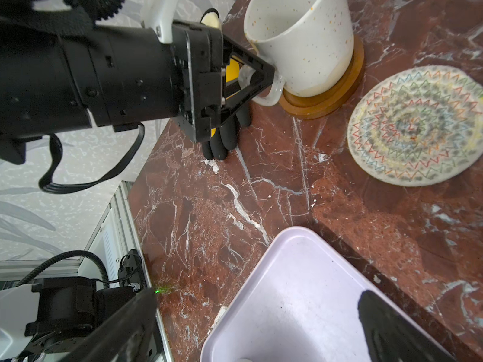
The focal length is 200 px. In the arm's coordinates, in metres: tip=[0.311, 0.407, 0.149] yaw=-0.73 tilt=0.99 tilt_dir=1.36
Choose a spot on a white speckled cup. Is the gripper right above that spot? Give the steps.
White speckled cup: pixel (301, 41)
Where the gripper would land: (336, 278)
Offset right in the image: about 0.023 m (as if seen from straight overhead; perspective puts the point's pixel left of the landing spot)
Offset up in the image: about 0.178 m
Image right, in the arm's axes = (cos(yaw), sin(yaw)) = (cos(-0.73), sin(-0.73)) = (0.745, -0.667)
Image up, in the arm's axes = (-sin(yaw), cos(yaw)) = (0.667, 0.745)
Move = offset right * image right + offset up * image up = 0.023 * (0.745, -0.667) + 0.178 * (0.667, 0.745) = (0.136, 0.117) m
New position = tip + move = (0.311, 0.407) + (0.136, 0.117) = (0.447, 0.524) m
Distance to move = sqrt(0.136^2 + 0.117^2) = 0.179 m
Lined up (within 0.02 m)? 0.179 >= 0.02, so no
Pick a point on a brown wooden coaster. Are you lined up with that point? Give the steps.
Brown wooden coaster: pixel (326, 93)
Where the gripper would land: (336, 278)
Offset right in the image: about 0.019 m (as if seen from straight overhead; perspective puts the point's pixel left of the landing spot)
Offset up in the image: about 0.185 m
Image right, in the arm's axes = (cos(yaw), sin(yaw)) = (cos(-0.73), sin(-0.73)) = (0.745, -0.667)
Image up, in the arm's axes = (-sin(yaw), cos(yaw)) = (0.667, 0.745)
Move = offset right * image right + offset up * image up = 0.019 * (0.745, -0.667) + 0.185 * (0.667, 0.745) = (0.138, 0.125) m
New position = tip + move = (0.311, 0.407) + (0.138, 0.125) = (0.449, 0.532) m
Distance to move = sqrt(0.138^2 + 0.125^2) = 0.186 m
Lined up (within 0.02 m)? 0.186 >= 0.02, so no
